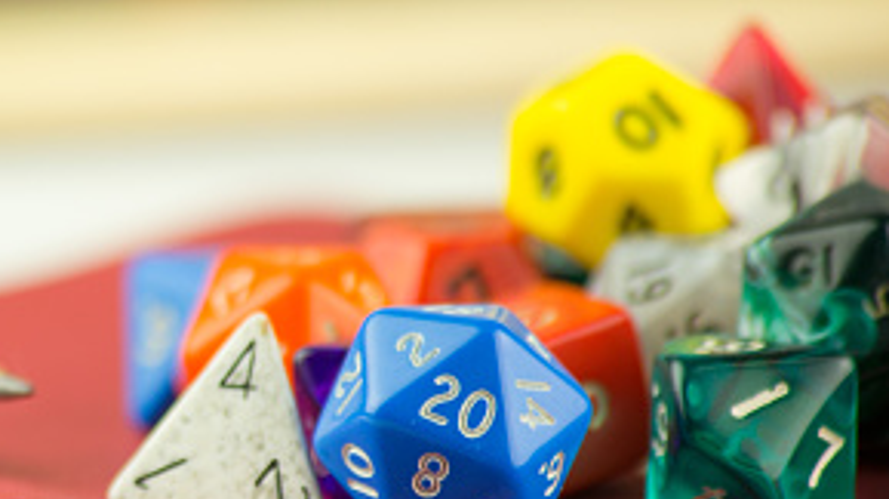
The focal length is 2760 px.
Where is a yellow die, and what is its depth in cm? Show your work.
Location: (619, 155)
Opposite edges: (509, 189), (745, 121)
Size in the image = √((745 - 509)² + (189 - 121)²) = 246 px
Actual size ≈ 2.5 cm
Distance = focal length · actual size / size in the image = 2760 · 2.5 / 246 = 28.0 cm
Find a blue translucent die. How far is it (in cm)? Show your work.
Location: (450, 426)
Opposite edges: (330, 392), (573, 460)
Size in the image = √((573 - 330)² + (460 - 392)²) = 252 px
Actual size ≈ 2.1 cm
Distance = focal length · actual size / size in the image = 2760 · 2.1 / 252 = 23.0 cm
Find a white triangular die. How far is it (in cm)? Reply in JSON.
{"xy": [229, 448], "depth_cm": 23.3}
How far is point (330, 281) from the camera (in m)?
0.26
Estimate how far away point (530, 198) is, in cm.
28.1
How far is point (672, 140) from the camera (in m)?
0.28
